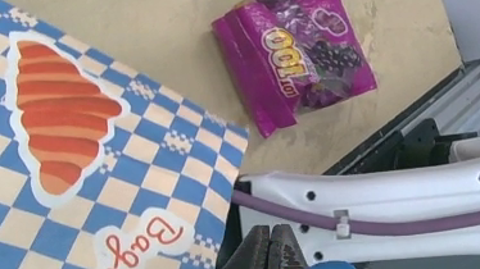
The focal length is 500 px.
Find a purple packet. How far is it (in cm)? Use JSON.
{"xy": [294, 55], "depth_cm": 47.2}
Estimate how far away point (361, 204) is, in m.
0.273
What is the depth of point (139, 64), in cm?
45.5
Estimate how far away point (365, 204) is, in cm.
27.3
